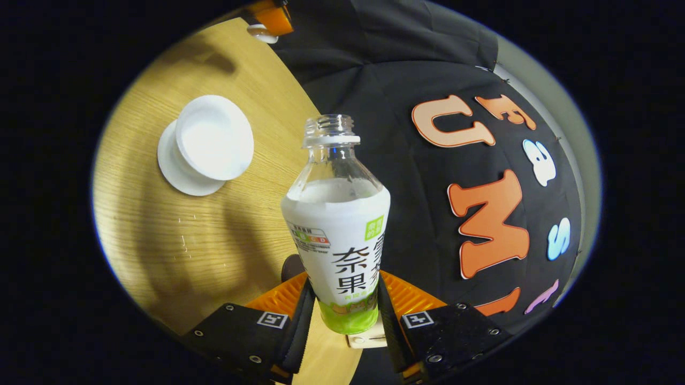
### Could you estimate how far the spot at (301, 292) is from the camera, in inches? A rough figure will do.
About 4 in.

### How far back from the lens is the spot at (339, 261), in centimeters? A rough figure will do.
The camera is 8 cm from the spot at (339, 261).

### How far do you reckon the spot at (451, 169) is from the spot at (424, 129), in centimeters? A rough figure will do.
~18 cm

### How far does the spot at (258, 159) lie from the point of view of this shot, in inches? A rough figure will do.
I'd estimate 10 in.

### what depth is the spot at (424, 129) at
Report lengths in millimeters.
Roughly 504 mm.

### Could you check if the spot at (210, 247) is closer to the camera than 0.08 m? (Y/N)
N

